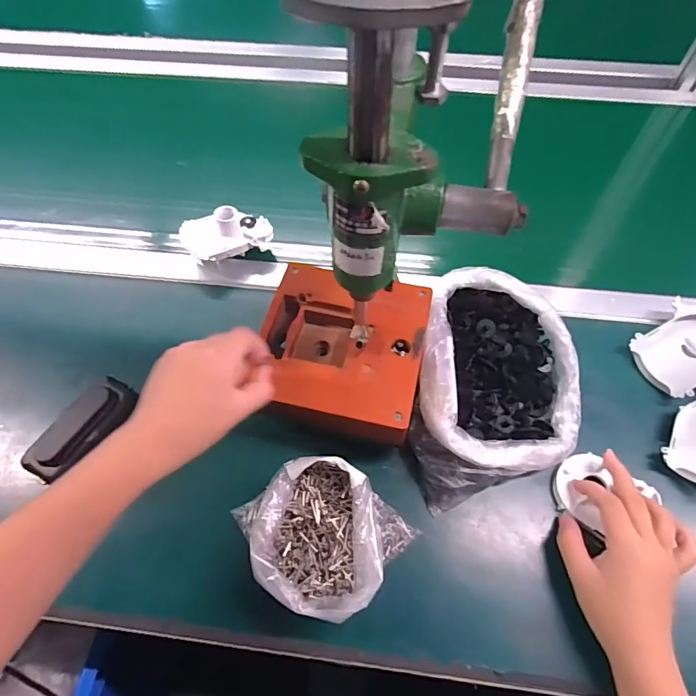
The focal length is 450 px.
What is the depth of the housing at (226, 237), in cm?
53.2
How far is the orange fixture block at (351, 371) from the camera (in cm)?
43.9
